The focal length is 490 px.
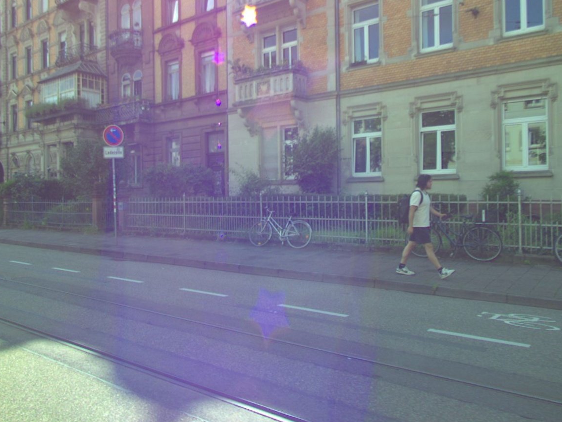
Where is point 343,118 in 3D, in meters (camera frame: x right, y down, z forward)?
(2.29, -3.34, 18.54)

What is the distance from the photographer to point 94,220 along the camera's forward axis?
17511 mm

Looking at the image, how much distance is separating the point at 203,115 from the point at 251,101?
146 inches

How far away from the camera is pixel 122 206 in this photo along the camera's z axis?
64.8ft

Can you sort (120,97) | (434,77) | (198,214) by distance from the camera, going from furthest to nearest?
(120,97)
(434,77)
(198,214)

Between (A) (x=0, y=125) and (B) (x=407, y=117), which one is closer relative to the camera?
(B) (x=407, y=117)

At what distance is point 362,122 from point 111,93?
15066mm

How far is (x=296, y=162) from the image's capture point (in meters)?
18.1

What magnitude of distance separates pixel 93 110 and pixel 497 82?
19.9 meters

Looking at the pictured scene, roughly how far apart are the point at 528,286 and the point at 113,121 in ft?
73.6

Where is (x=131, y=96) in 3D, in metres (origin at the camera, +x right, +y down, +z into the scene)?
(-8.06, -6.00, 25.44)

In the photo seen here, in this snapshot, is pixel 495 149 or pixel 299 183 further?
pixel 299 183

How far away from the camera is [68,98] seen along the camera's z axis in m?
25.3

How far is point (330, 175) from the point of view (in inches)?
705

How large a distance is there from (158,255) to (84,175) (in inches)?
295

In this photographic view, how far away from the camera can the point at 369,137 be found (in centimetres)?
1830

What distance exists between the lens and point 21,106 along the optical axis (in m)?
32.3

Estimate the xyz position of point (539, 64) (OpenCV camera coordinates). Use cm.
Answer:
(732, -410, 1499)

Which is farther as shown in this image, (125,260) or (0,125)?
(0,125)

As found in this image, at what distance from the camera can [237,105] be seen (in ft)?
65.3

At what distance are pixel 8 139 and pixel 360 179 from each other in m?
27.2

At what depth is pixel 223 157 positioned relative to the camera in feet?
72.5

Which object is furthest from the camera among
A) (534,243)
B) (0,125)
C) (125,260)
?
(0,125)
